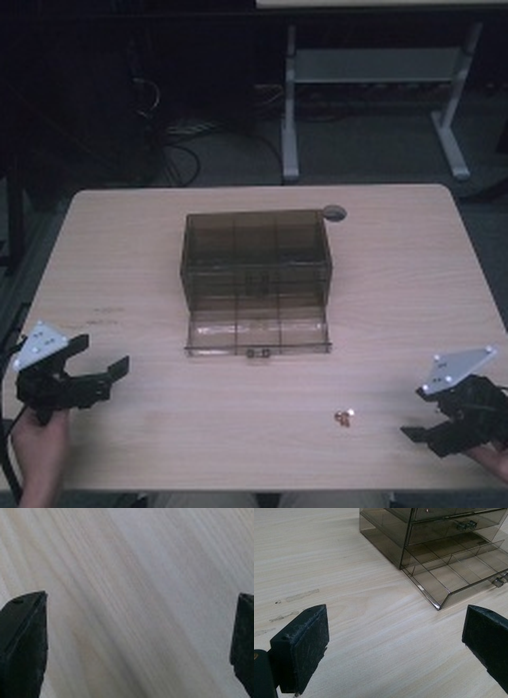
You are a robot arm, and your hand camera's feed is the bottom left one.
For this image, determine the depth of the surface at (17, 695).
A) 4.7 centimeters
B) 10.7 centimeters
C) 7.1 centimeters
C) 7.1 centimeters
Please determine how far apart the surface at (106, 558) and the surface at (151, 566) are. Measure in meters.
0.020 meters
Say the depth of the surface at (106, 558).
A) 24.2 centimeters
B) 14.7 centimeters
B) 14.7 centimeters
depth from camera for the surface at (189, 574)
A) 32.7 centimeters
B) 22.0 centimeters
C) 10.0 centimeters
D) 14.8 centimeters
D) 14.8 centimeters
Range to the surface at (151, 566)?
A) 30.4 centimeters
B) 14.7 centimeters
B) 14.7 centimeters
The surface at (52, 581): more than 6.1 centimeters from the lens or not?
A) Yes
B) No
A) Yes
